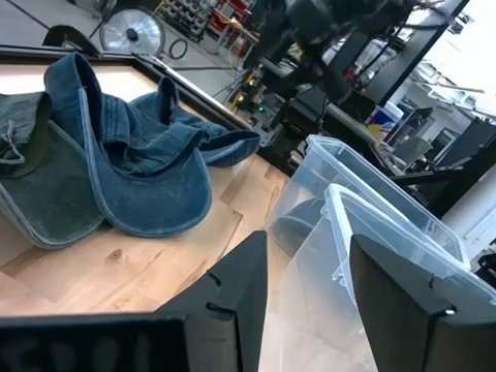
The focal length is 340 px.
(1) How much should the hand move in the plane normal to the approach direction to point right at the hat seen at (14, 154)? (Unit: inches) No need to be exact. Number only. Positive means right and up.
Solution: [-6, 1]
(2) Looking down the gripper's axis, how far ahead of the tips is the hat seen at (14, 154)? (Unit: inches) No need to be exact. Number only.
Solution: 3
